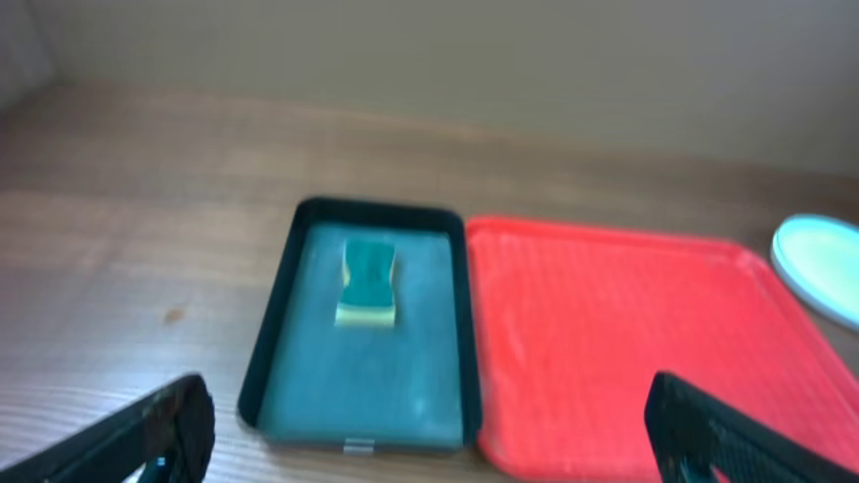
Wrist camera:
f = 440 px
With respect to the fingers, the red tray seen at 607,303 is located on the right.
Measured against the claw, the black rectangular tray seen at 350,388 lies left.
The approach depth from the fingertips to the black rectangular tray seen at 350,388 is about twenty-one centimetres.
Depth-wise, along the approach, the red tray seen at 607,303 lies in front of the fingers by thirty-three centimetres.
